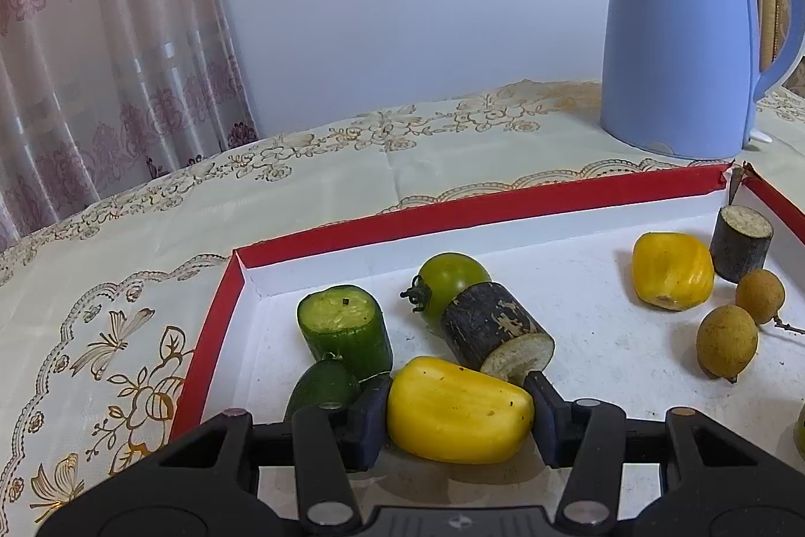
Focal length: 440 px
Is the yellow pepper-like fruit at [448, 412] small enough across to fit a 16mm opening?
no
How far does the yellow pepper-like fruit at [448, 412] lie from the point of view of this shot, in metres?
0.128m
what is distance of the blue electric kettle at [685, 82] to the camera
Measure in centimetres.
30.1cm
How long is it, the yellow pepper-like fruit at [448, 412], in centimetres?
4.4cm
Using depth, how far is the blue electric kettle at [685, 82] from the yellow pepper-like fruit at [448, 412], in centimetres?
32.7cm
